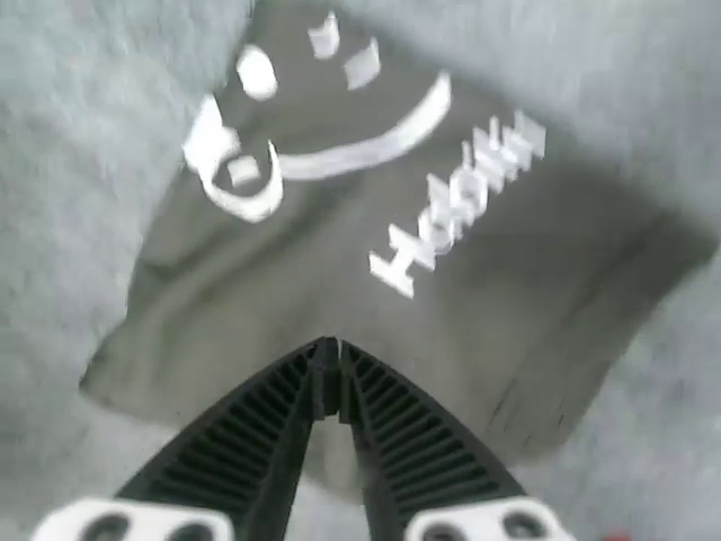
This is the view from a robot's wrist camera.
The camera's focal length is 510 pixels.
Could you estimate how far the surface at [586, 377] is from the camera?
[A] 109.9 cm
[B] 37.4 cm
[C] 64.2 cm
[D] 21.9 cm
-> [D]
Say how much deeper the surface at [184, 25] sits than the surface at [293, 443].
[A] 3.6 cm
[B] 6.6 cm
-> [B]
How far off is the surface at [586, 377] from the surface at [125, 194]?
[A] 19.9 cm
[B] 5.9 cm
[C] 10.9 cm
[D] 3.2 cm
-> [A]
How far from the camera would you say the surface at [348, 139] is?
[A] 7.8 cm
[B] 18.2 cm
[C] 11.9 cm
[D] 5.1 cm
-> [B]
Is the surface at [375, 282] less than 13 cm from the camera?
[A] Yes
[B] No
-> [B]
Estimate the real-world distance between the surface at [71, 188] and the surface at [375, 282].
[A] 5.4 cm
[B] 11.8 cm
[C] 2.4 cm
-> [B]
